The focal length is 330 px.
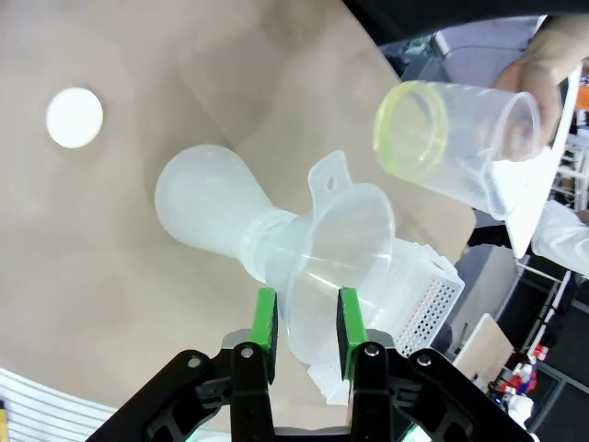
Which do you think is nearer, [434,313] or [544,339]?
[434,313]

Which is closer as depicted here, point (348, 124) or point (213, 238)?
point (213, 238)

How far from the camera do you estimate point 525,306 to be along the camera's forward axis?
11.593 feet

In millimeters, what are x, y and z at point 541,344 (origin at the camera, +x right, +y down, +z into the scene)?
(2745, 1324, 2872)

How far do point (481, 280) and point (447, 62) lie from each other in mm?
2274

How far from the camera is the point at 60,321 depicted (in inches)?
11.21

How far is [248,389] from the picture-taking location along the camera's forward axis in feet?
0.277

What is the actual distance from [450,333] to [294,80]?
2.067 metres

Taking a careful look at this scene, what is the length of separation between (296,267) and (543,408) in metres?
4.458

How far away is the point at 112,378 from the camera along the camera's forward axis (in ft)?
1.102

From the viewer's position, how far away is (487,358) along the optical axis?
5.072 ft

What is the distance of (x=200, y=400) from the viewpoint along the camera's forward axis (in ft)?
0.297

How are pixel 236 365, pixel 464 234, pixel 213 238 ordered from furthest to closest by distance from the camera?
pixel 464 234, pixel 213 238, pixel 236 365

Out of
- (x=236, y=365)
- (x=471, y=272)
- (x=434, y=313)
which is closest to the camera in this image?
(x=236, y=365)

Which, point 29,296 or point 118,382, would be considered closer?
point 29,296

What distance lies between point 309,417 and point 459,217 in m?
0.505

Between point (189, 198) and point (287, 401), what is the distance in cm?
41.7

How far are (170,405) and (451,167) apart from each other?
207 millimetres

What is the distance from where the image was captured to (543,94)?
22.4cm

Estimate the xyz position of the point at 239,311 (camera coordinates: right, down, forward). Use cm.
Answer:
(-7.2, 10.7, 40.9)

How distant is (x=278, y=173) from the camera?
0.379m

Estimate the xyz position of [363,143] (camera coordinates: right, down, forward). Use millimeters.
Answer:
(91, -113, 436)

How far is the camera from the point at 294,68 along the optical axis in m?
0.346
